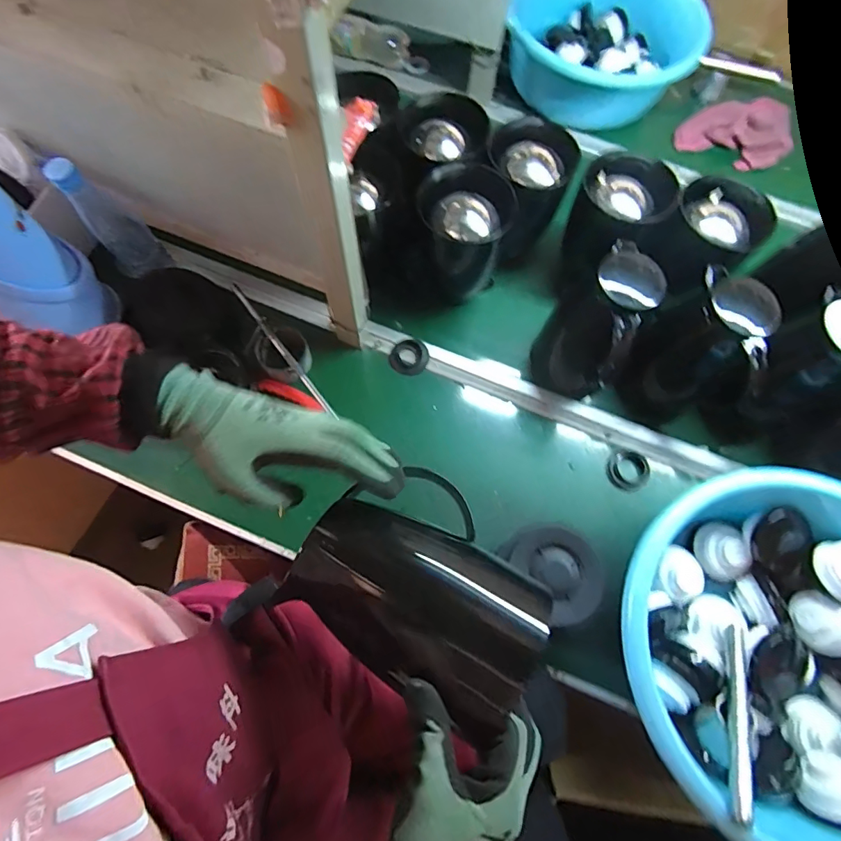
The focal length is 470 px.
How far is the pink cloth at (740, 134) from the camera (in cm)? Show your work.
Edges: (673, 143), (791, 131)
Physical size ≈ 23.3 cm
Size in pixels = √((791 - 673)² + (143 - 131)²) = 119 px
Depth = focal length × physical size / size in pixels = 470 × 23.3 / 119 = 92.0 cm
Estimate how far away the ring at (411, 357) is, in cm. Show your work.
Edges: (387, 356), (429, 356)
Physical size ≈ 6.6 cm
Size in pixels = 429 - 387 = 42 px
Depth = focal length × physical size / size in pixels = 470 × 6.6 / 42 = 73.9 cm
